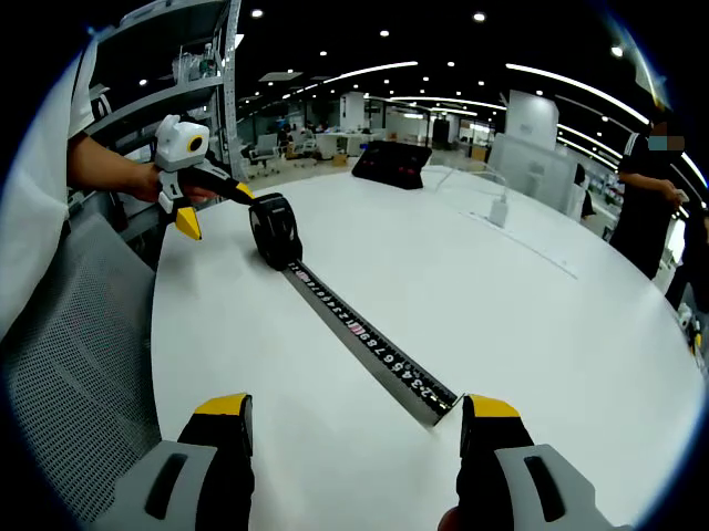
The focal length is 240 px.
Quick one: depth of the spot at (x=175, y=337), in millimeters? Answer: 191 millimeters
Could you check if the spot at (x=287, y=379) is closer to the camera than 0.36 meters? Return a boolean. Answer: True
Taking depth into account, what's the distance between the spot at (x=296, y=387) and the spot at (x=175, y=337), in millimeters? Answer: 153 millimeters
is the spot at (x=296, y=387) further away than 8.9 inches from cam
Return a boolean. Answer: False
